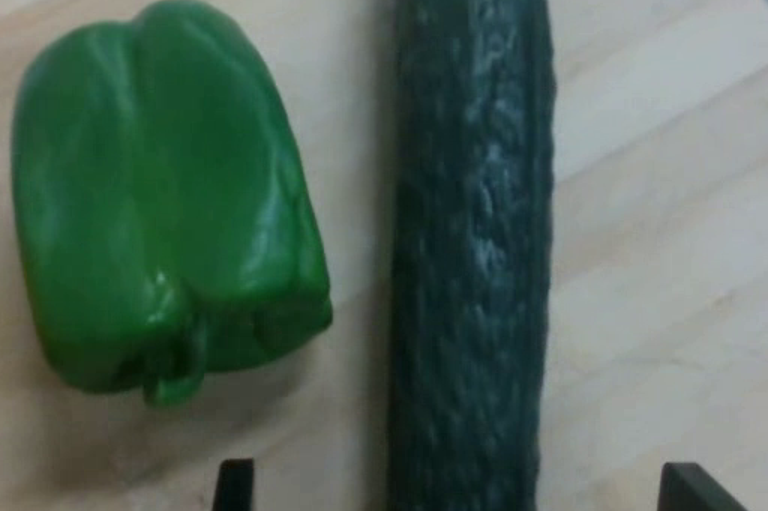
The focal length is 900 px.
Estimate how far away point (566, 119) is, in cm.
25.6
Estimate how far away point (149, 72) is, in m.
0.197
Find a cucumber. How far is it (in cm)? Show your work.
Pixel: (474, 48)
Edges: (391, 296), (546, 299)
Apparent span = √((546 - 391)² + (299 - 296)²) = 155 px
Actual span ≈ 3.6 cm
Depth = focal length · actual span / apparent span = 900 · 3.6 / 155 = 20.9 cm
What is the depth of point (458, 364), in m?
0.206
